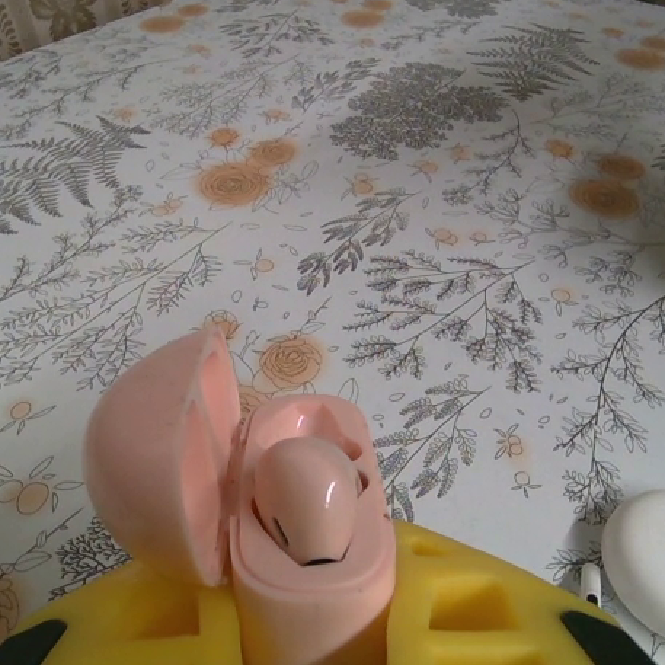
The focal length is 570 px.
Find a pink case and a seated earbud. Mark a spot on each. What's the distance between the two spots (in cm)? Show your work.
Pink case: pixel (172, 457), depth ≈ 6.1 cm
Seated earbud: pixel (307, 483), depth ≈ 6.4 cm
Difference in the image plane ≈ 1.5 cm
Depth difference = 6.4 - 6.1 = 0.3 cm
Straight-line distance = sqrt(difference in the image plane^2 + depth difference^2) = sqrt(1.5^2 + 0.3^2) = 1.5 cm
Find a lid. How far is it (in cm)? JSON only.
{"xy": [162, 428], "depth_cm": 6.4}
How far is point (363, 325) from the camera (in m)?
0.266
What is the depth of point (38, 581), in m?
0.189
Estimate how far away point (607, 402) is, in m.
0.236
